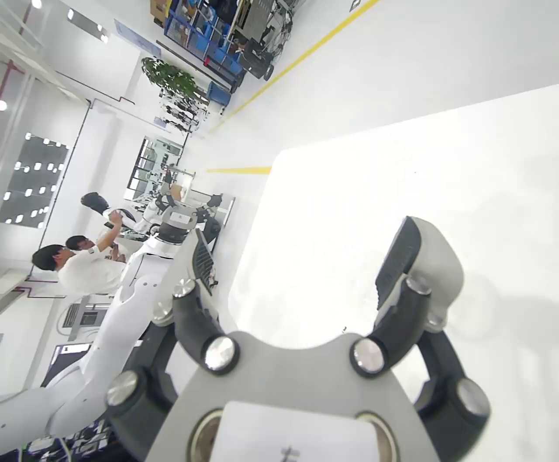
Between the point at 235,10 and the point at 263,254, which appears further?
the point at 235,10

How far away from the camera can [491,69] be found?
2.868 ft

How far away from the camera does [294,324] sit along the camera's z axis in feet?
1.370

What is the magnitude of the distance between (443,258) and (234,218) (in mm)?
2750

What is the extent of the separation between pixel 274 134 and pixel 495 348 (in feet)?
8.465

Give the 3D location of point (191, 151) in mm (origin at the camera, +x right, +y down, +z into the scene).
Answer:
(-2970, -1845, 5509)

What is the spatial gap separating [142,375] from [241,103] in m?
4.726

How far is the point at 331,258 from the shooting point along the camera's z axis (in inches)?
15.55

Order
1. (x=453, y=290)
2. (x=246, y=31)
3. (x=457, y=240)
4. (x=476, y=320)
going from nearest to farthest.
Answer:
1. (x=453, y=290)
2. (x=476, y=320)
3. (x=457, y=240)
4. (x=246, y=31)

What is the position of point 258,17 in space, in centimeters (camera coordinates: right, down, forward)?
(-63.4, -330.5, 323.9)

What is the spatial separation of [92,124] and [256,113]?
4461 mm

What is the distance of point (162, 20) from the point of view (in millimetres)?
3427

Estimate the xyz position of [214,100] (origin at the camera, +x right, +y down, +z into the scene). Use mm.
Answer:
(-1974, -2779, 4682)

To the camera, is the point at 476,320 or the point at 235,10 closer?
the point at 476,320

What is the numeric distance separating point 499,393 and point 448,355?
0.227 metres

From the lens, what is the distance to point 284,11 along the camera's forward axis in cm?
312.2

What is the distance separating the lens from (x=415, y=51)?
121.4 centimetres

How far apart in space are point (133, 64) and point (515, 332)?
23.741 feet

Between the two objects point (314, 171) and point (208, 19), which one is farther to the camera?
point (208, 19)

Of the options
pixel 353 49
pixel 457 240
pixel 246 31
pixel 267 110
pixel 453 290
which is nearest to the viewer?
pixel 453 290

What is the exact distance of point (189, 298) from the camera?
0.249 ft

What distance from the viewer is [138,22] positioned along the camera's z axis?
3.366 metres

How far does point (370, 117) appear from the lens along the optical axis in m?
1.344
